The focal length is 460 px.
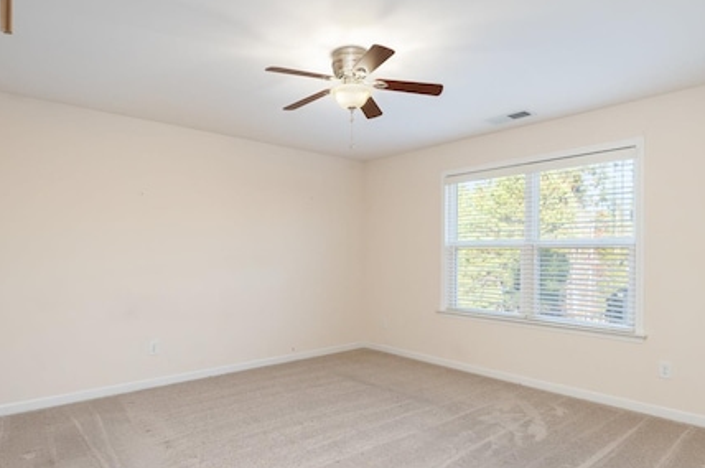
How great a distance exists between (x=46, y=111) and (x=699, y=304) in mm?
5310

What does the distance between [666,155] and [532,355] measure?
2.03 m

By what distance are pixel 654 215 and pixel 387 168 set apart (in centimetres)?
302

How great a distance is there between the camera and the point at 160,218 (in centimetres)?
437

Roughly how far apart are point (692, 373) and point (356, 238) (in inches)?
149

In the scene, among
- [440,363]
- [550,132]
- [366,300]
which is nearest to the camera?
[550,132]

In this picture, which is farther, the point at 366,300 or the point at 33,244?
the point at 366,300

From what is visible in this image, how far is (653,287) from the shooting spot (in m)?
3.69

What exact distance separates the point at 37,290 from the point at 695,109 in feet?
17.4

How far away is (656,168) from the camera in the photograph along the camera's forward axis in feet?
12.2

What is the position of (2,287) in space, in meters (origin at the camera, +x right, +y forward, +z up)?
(-2.74, 3.49, -0.42)

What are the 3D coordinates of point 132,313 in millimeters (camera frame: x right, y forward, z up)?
(-2034, 4155, -743)

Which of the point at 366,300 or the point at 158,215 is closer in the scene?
the point at 158,215

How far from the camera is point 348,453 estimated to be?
2.85 metres

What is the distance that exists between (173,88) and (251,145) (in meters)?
1.63

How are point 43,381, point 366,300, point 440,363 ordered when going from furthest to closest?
point 366,300 → point 440,363 → point 43,381

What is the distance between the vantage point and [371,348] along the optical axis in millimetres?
5988

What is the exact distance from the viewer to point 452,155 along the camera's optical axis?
5182mm

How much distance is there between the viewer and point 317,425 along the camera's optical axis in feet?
10.9

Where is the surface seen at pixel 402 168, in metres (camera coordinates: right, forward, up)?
(0.61, 5.74, 0.79)

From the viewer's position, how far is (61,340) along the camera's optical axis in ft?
12.3

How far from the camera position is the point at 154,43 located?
109 inches

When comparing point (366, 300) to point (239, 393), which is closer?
point (239, 393)
